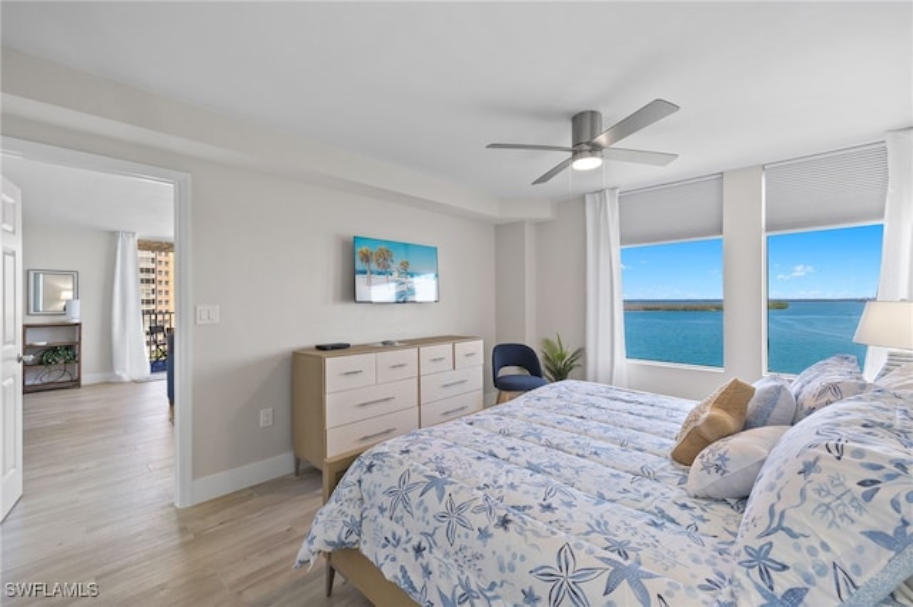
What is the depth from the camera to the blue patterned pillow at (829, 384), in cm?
151.6
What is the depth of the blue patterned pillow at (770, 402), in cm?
150.5
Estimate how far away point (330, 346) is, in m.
3.103
